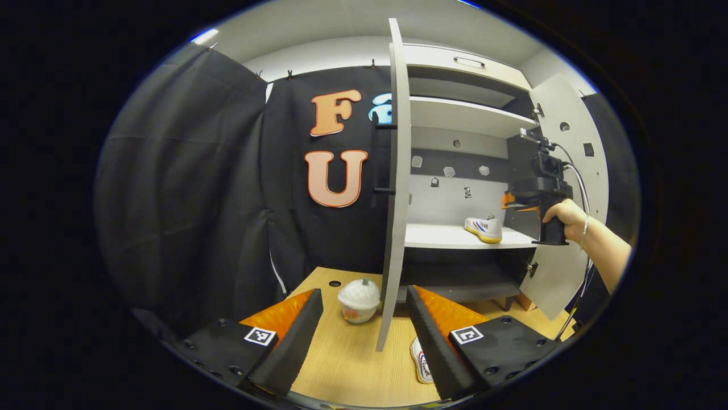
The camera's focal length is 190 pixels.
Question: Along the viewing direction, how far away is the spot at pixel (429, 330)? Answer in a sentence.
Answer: The estimated depth of the spot at pixel (429, 330) from the camera is 8.0 cm.

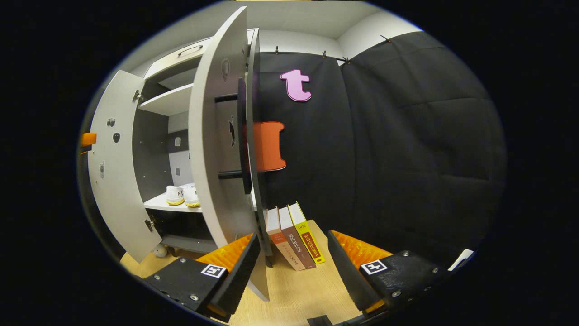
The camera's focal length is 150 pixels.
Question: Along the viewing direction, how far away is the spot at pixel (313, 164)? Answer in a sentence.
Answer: The estimated depth of the spot at pixel (313, 164) from the camera is 87.4 cm.

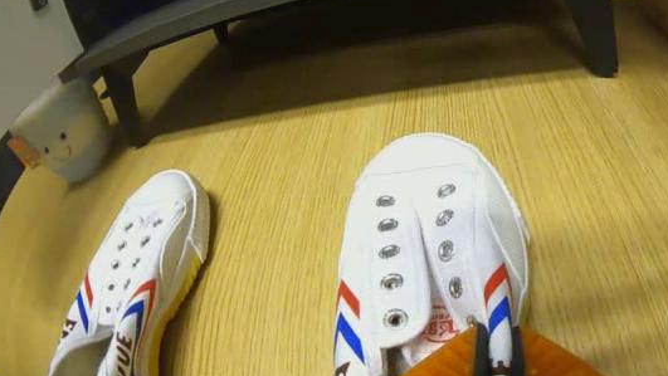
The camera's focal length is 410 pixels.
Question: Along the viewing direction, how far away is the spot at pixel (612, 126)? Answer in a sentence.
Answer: The estimated depth of the spot at pixel (612, 126) from the camera is 22.9 cm.

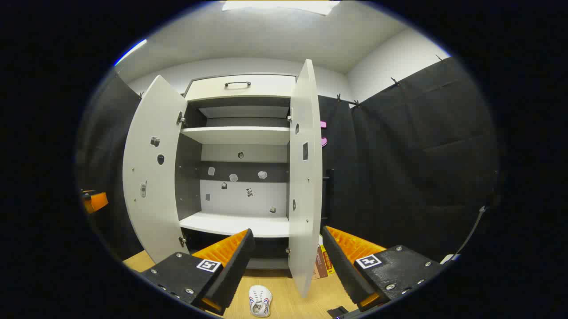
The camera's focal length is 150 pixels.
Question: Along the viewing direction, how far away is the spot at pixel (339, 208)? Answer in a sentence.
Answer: The estimated depth of the spot at pixel (339, 208) from the camera is 96.3 cm.

